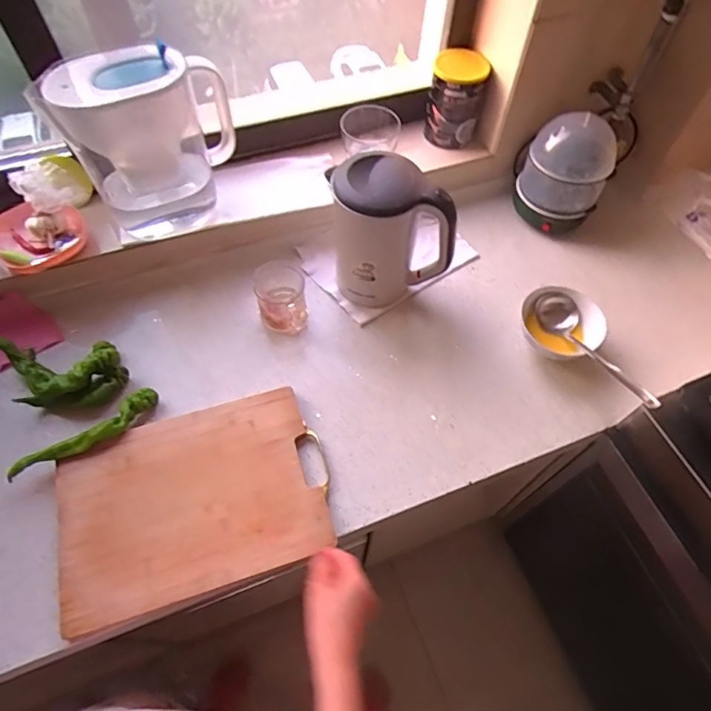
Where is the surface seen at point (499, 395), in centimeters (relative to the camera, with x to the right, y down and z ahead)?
(23.4, 6.6, 81.0)

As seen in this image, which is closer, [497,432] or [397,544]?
[497,432]

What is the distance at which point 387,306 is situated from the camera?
891mm

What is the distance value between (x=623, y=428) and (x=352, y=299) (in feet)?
1.579

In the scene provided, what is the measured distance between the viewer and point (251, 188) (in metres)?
0.879

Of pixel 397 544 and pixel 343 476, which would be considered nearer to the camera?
pixel 343 476

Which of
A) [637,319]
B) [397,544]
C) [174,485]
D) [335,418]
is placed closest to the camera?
[174,485]

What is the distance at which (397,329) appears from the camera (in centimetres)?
88.0

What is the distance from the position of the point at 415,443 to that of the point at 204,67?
2.091ft

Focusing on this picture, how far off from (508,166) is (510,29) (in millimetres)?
241

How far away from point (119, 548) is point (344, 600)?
12.61 inches

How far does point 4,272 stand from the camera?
0.792 meters

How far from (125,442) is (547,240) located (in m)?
0.844

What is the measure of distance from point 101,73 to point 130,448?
1.769 feet

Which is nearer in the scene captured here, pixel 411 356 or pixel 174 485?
pixel 174 485

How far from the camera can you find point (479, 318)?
2.883ft

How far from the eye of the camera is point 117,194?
2.675ft

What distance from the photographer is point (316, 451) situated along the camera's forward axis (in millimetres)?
747

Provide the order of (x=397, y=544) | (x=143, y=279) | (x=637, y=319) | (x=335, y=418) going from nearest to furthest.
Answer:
(x=335, y=418) → (x=143, y=279) → (x=637, y=319) → (x=397, y=544)

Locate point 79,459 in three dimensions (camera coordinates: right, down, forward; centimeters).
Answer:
(-39.6, 14.8, 71.2)

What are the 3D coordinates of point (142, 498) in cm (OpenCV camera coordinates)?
(-29.8, 19.9, 69.4)

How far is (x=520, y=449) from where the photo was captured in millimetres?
752

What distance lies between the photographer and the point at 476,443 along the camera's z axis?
2.501ft
